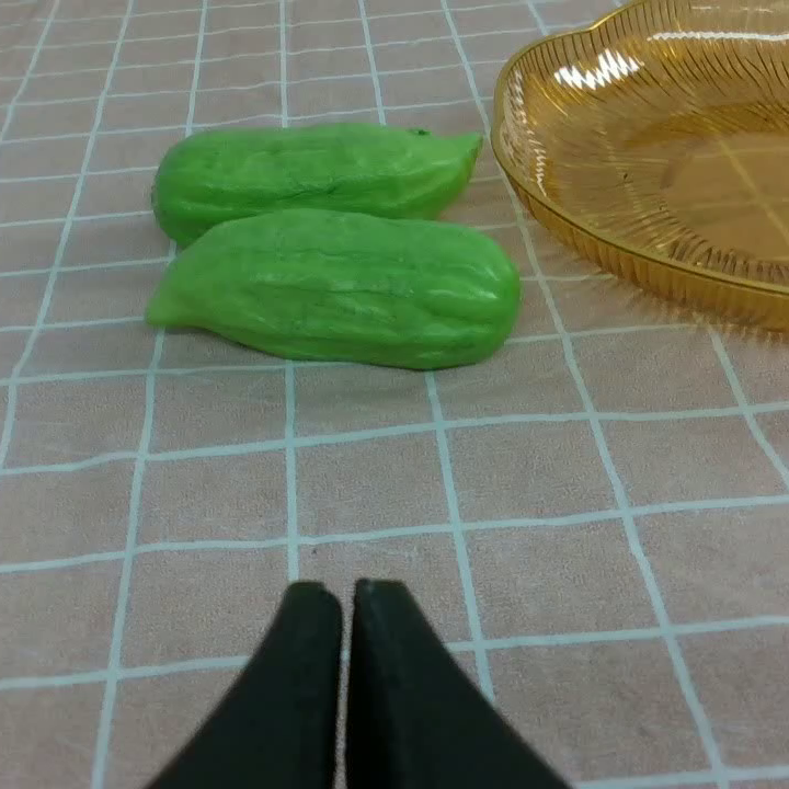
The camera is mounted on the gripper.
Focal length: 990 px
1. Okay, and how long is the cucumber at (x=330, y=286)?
around 12.3 centimeters
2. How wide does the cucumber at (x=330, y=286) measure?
around 4.9 centimeters
